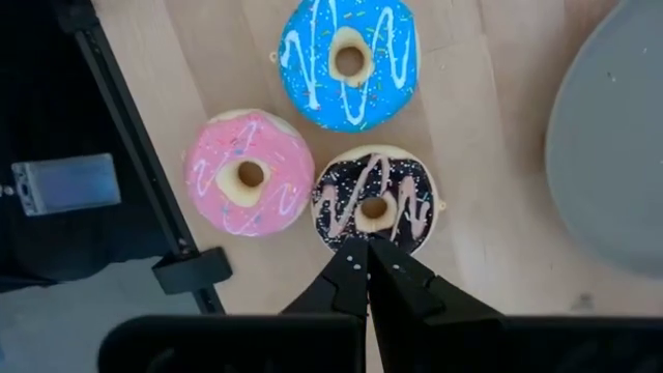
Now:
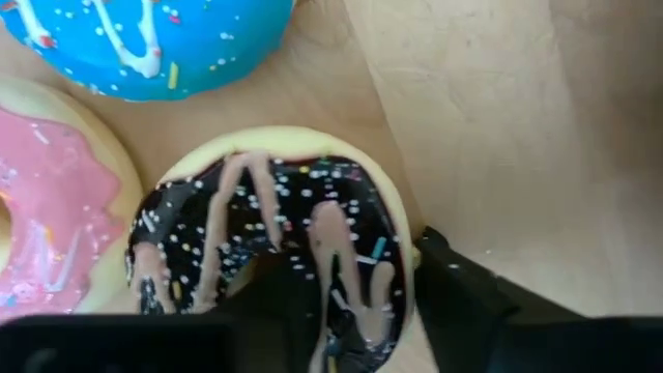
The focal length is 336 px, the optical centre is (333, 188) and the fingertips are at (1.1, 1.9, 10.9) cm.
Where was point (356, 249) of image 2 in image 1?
[417, 195]
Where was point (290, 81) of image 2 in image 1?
[394, 127]
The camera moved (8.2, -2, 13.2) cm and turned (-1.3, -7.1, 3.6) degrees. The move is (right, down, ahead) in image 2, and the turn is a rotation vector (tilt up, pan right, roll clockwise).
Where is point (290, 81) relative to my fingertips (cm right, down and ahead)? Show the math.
In image 1: (394, 127)
Lens distortion: small
Without the rotation = (394, 127) rotated by (1.3, 7.1, -3.6) degrees = (434, 112)
Parallax in x = 434 - 290 = 144 px
Pixels from centre = 434 - 333 = 101 px
Depth = (focal length * move right - pixels from centre * move ahead) / parallax = (336 * 8.2 - 101 * 13.2) / 144 = (2755.2 - 1333.2) / 144 = 1422 / 144 = 9.9 cm
Right of the camera = (x - centre x) * depth / focal length = (290 - 333) * 9.9 / 336 = -1.3 cm
Down from the camera = (y - centre y) * depth / focal length = (81 - 188) * 9.9 / 336 = -3.2 cm
Offset = (right, down, depth) - fingertips = (-1.3, -3.2, 9.9) - (1.1, 1.9, 10.9) = (-2.4, -5.1, -1.0) cm
Between the fingers? no
